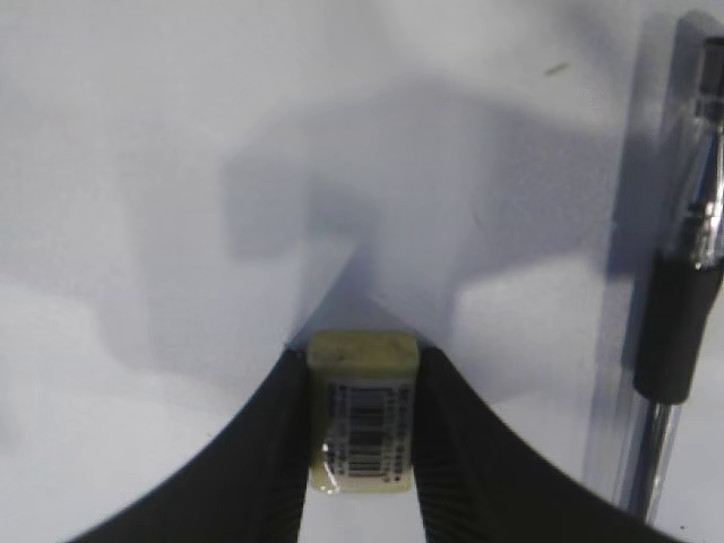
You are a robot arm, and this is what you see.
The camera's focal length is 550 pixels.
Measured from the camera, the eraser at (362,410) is 109 mm away.
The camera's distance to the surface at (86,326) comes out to 116 mm.
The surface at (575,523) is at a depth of 61 mm.
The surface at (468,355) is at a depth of 118 mm.
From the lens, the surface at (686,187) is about 98 mm away.
